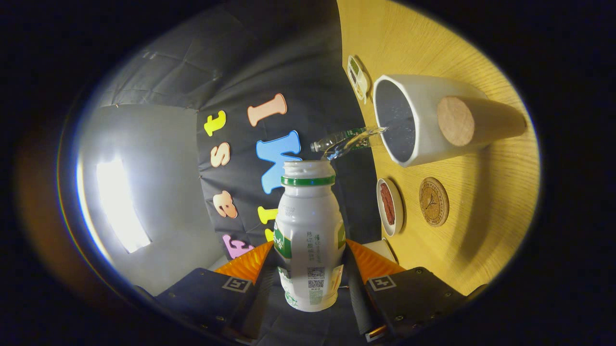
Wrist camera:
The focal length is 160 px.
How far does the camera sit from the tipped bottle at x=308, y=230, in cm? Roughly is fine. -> It's about 9 cm away.
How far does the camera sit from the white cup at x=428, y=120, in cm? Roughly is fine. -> It's about 6 cm away.
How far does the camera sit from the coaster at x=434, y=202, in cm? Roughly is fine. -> It's about 19 cm away.
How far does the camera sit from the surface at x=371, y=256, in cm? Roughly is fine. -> It's about 10 cm away.
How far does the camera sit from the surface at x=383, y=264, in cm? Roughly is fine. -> It's about 8 cm away.
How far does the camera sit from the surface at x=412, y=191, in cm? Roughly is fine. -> It's about 28 cm away.
